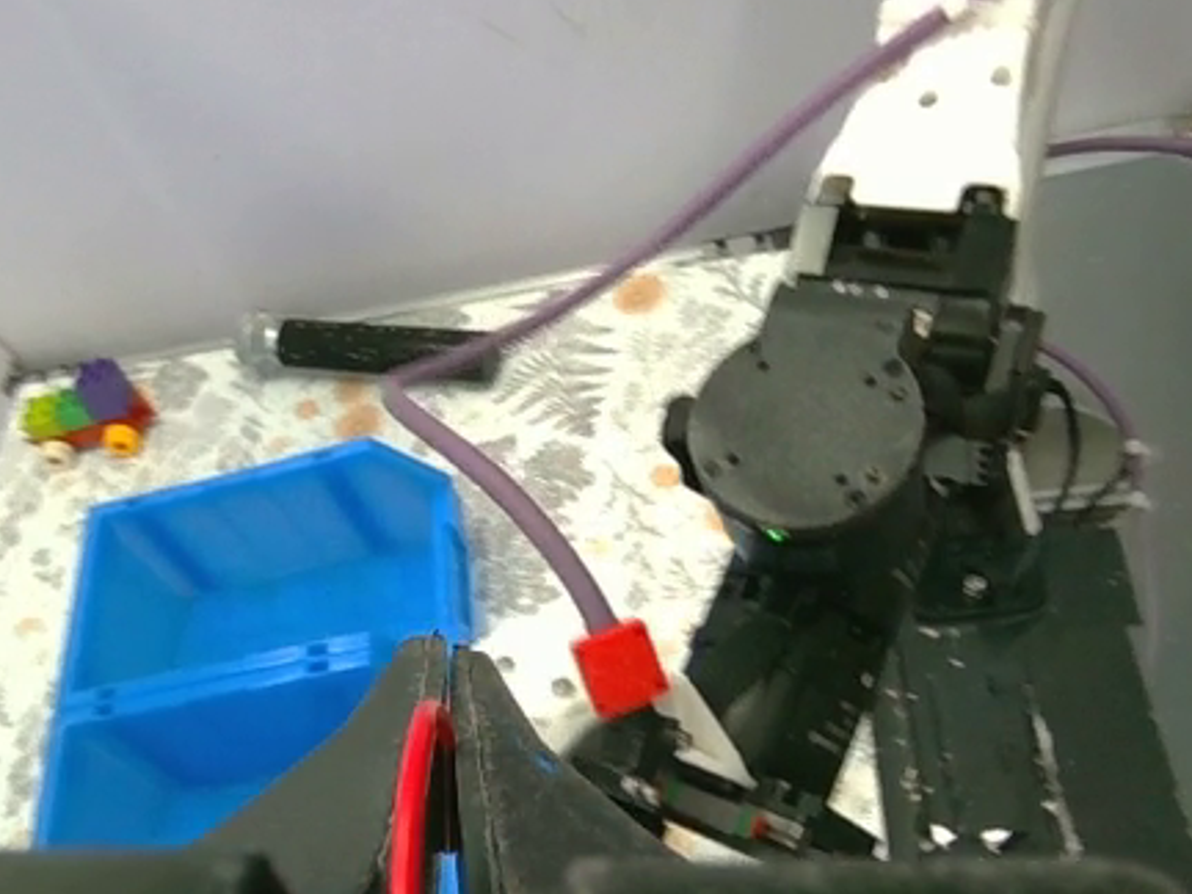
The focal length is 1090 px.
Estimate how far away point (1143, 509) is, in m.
0.62
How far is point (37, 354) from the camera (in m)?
1.04
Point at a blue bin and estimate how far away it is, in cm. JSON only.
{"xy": [249, 597], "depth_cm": 78.3}
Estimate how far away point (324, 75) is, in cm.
77.5
